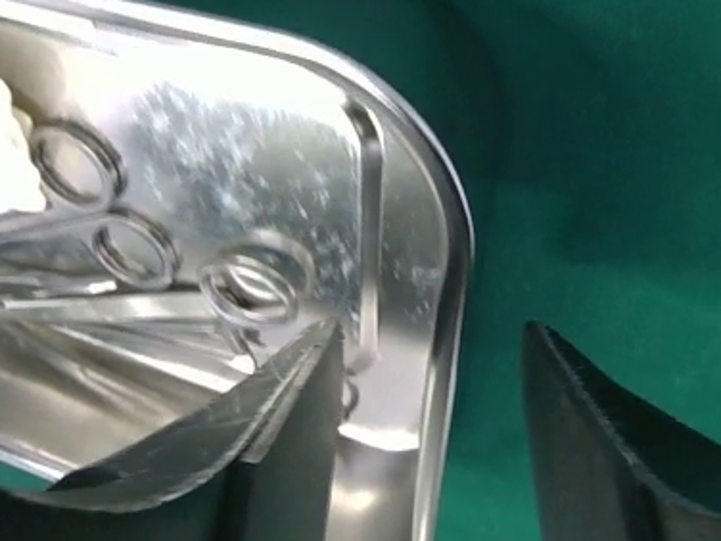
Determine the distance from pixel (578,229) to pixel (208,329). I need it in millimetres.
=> 106 mm.
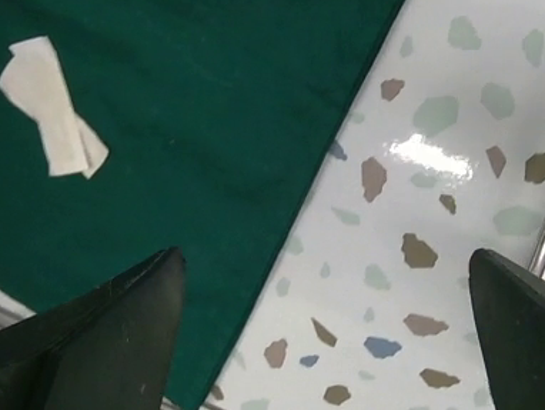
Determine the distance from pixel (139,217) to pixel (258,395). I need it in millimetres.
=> 120 mm.
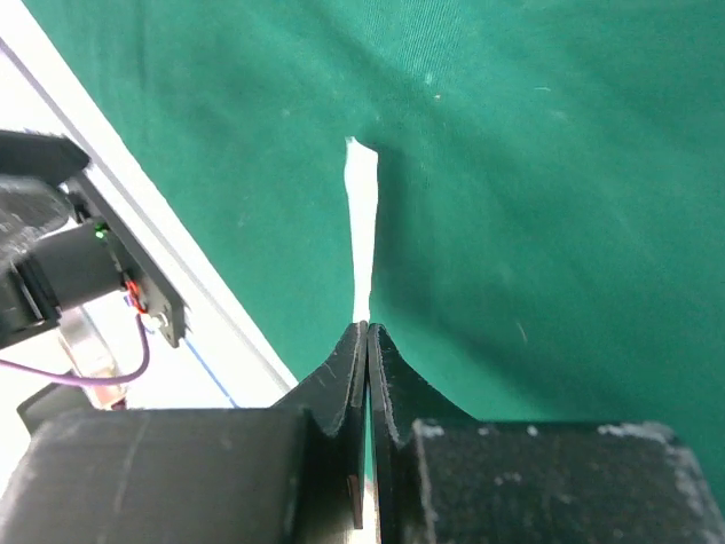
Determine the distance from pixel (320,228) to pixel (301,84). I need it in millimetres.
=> 53 mm.
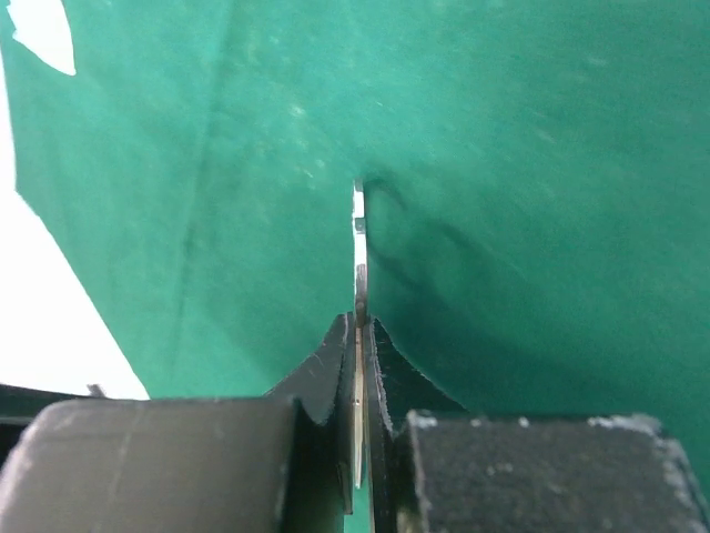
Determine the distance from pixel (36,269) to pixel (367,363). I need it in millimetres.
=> 607 mm.
